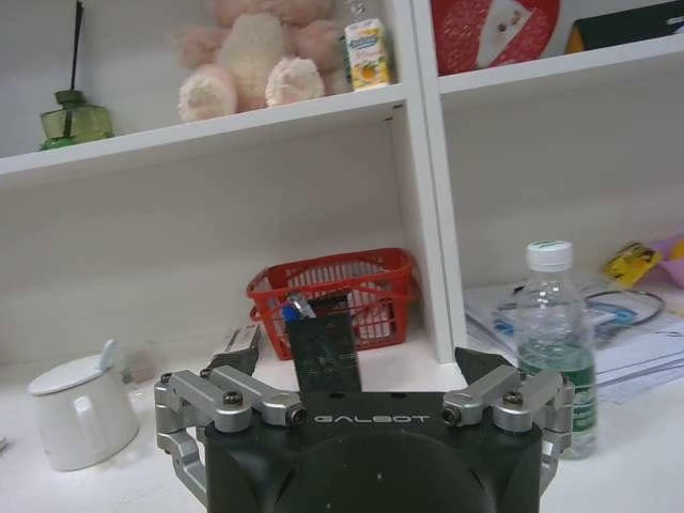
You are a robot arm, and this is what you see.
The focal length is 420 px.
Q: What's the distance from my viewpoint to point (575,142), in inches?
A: roughly 26.2 in
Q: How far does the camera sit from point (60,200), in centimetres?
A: roughly 71.0 cm
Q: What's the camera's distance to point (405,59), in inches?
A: roughly 17.3 in
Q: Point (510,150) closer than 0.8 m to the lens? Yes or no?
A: yes
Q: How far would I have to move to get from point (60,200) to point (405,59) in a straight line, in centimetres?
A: roughly 62.1 cm
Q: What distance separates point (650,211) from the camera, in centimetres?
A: roughly 68.8 cm
